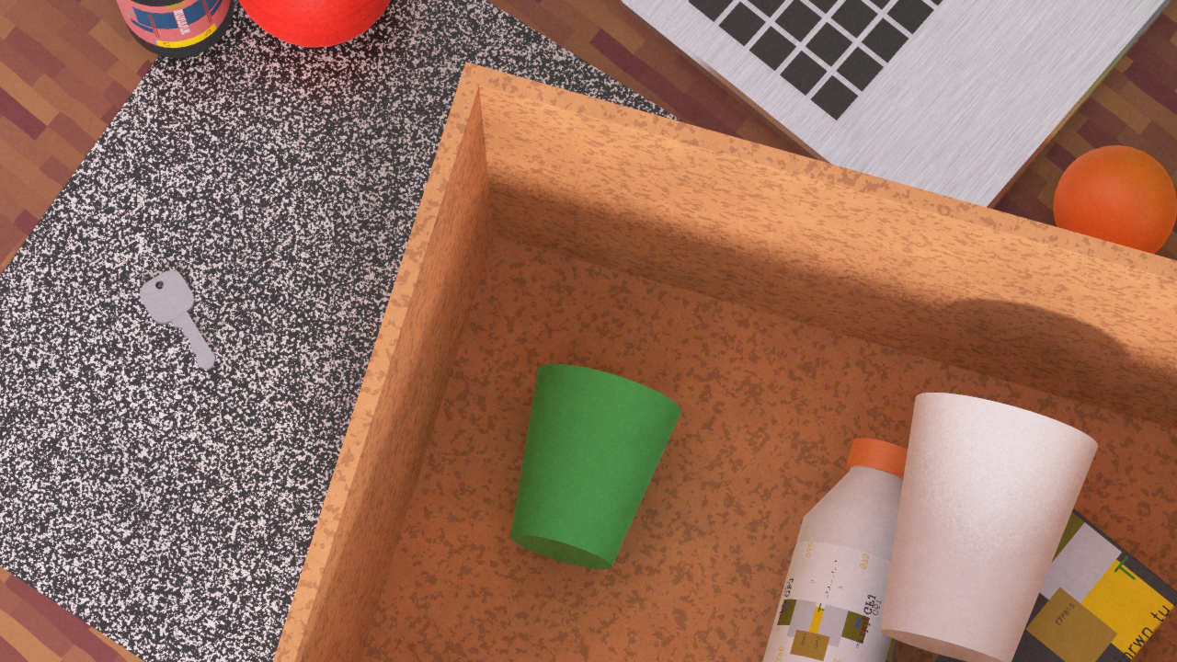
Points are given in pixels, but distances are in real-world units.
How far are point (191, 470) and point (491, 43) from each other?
25.0cm

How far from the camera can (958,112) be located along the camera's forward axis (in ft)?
4.913

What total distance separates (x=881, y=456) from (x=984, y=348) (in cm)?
6.9

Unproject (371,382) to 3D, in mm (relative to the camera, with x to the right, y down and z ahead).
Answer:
(-86, 20, 1249)

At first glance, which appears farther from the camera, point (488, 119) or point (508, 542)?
point (508, 542)

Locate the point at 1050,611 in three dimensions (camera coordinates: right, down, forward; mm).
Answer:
(200, 122, 1371)

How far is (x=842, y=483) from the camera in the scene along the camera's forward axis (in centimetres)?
142.3

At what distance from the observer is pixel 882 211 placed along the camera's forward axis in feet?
4.218

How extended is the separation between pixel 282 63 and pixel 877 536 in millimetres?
370

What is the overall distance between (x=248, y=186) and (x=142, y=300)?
7.4 cm

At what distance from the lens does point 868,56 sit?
4.932 ft

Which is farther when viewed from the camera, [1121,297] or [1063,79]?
[1063,79]

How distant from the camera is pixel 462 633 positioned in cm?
144.3

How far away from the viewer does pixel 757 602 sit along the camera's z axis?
144.7 cm

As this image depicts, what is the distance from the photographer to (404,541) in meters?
1.454

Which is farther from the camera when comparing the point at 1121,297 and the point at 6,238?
the point at 6,238

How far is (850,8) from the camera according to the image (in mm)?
1509
